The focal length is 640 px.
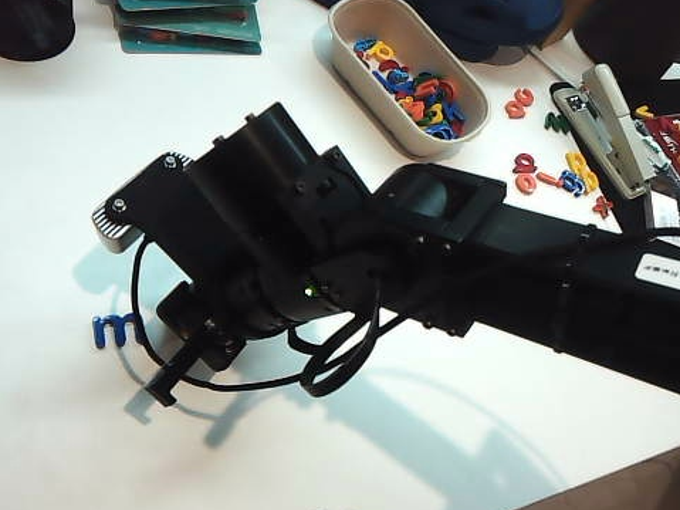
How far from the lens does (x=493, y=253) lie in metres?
0.27

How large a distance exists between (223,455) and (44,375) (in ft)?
0.43

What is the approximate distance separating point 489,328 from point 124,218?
0.34 metres

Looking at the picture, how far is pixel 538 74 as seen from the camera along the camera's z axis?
79.4cm

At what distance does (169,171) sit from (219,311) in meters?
0.09

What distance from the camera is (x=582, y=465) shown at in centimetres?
55.3

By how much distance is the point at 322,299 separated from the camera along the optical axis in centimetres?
33.4

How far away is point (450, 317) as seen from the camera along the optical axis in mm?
295

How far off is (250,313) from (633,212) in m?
0.53

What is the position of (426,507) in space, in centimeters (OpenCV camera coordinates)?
(6.7, 19.7, 49.1)

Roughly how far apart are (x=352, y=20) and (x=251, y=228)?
42.6cm

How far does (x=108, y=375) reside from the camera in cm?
46.8

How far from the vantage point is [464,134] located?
663mm

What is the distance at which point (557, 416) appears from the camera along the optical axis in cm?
56.8

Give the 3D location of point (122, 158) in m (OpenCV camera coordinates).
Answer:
(-0.177, -0.079, 0.553)

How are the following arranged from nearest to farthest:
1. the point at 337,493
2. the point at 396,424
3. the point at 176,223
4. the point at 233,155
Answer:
the point at 233,155
the point at 176,223
the point at 337,493
the point at 396,424

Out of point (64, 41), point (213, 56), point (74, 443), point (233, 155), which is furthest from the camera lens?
point (213, 56)

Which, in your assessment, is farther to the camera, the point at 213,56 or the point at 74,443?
the point at 213,56

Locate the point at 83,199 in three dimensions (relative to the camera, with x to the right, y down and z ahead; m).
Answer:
(-0.198, -0.042, 0.525)

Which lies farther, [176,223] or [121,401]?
[121,401]

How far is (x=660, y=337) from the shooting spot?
0.25 m

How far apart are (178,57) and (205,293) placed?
0.30m

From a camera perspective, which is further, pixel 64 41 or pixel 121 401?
pixel 64 41
